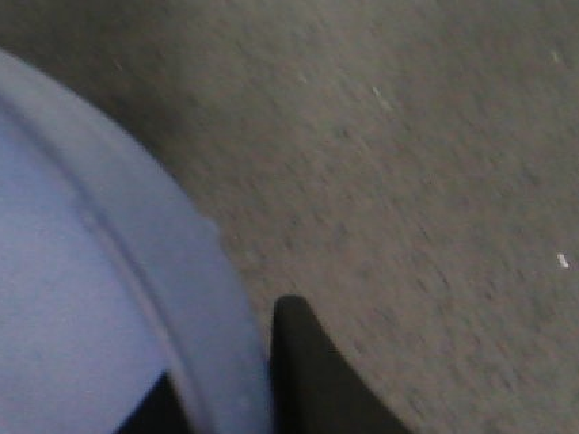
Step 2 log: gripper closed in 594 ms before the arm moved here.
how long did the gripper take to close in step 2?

594 ms

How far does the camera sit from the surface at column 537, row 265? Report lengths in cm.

Roughly 36.3 centimeters

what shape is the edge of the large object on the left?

curved, like part of a circle

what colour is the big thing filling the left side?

pale bluish purple

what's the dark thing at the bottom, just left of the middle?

It looks like the gripper's own fingers.

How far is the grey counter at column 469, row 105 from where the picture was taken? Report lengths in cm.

Roughly 38.6 centimeters

